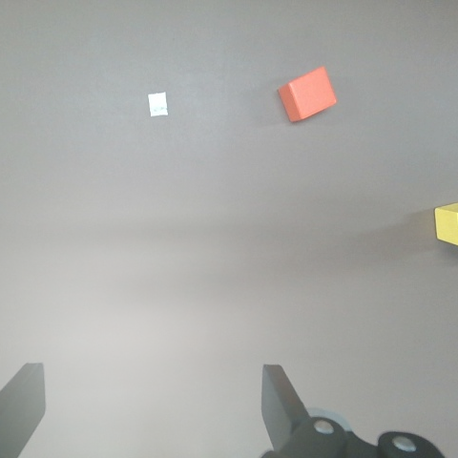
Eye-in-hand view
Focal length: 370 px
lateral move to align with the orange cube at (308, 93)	right by 18.1 centimeters
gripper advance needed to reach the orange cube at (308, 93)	33.8 centimeters
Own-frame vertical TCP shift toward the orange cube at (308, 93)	up
